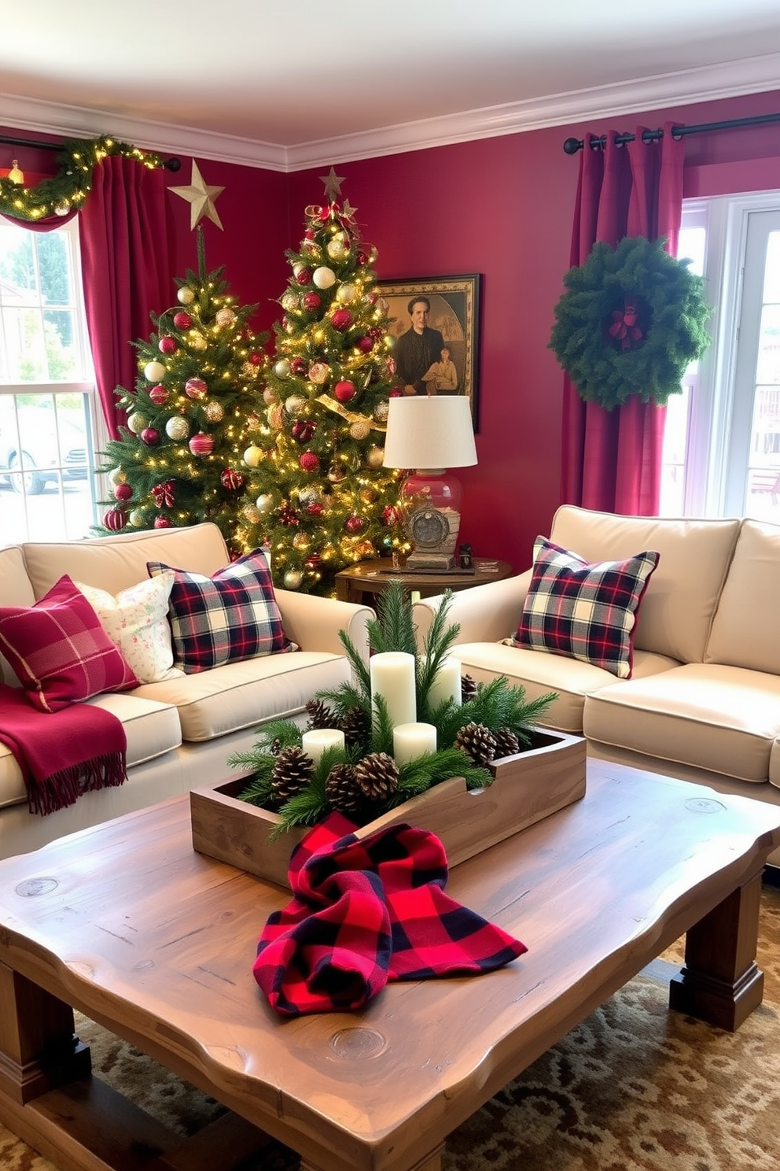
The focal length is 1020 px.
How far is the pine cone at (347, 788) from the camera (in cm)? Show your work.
Edges: (336, 764), (353, 819)
Actual size ≈ 10.7 cm
Size in pixels = √((353 - 336)² + (819 - 764)²) = 58 px
Depth = focal length × actual size / size in pixels = 1020 × 10.7 / 58 = 188.2 cm
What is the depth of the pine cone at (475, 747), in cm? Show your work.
Edges: (461, 728), (495, 757)
Actual size ≈ 9.1 cm
Size in pixels = √((495 - 461)² + (757 - 728)²) = 45 px
Depth = focal length × actual size / size in pixels = 1020 × 9.1 / 45 = 206.3 cm
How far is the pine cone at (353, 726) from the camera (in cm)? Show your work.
Edges: (360, 706), (360, 746)
Actual size ≈ 8.1 cm
Size in pixels = 746 - 706 = 40 px
Depth = focal length × actual size / size in pixels = 1020 × 8.1 / 40 = 206.6 cm
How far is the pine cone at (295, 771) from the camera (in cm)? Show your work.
Edges: (285, 747), (285, 803)
Actual size ≈ 10.9 cm
Size in pixels = 803 - 747 = 56 px
Depth = focal length × actual size / size in pixels = 1020 × 10.9 / 56 = 198.5 cm
